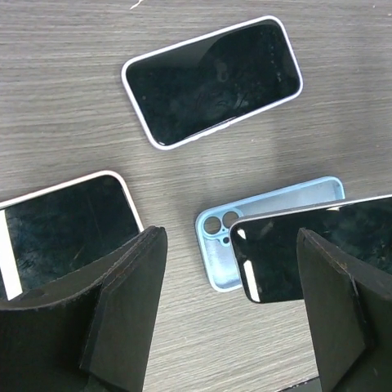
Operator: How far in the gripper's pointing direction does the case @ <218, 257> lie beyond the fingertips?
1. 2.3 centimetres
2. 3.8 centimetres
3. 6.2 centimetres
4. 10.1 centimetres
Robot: 3
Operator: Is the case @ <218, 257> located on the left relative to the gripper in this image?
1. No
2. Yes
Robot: 2
